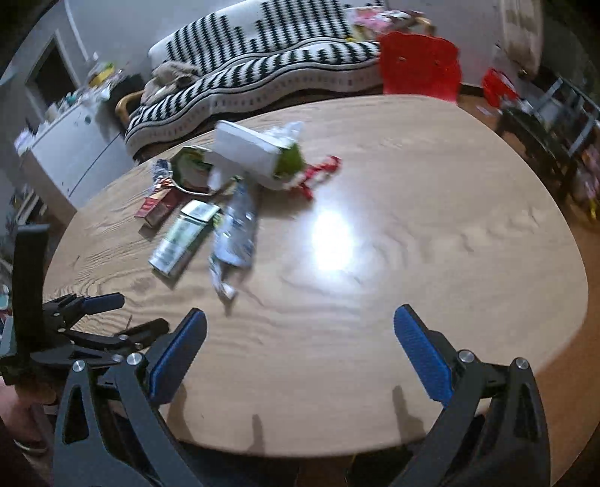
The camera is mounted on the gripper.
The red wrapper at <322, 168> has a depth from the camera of 25.7cm.
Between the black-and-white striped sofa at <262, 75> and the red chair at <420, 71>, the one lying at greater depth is the black-and-white striped sofa.
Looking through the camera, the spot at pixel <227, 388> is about 15.4cm away.
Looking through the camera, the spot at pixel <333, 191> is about 24.8cm away.
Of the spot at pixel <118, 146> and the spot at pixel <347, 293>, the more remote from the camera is the spot at pixel <118, 146>.
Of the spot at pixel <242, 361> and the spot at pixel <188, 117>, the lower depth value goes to the spot at pixel <242, 361>.
